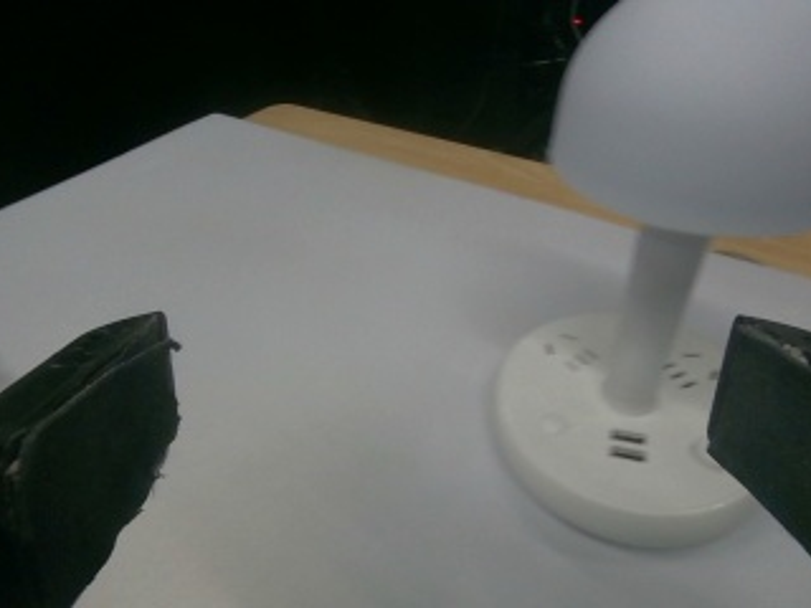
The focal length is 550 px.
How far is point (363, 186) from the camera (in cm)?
47.6
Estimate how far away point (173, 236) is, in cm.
44.0
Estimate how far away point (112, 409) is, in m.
0.070
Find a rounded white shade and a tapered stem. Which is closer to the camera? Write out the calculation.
Rounded white shade: pixel (733, 100), depth ≈ 13.3 cm
Tapered stem: pixel (670, 252), depth ≈ 18.6 cm
Comparison: 13.3 < 18.6
Closer: rounded white shade
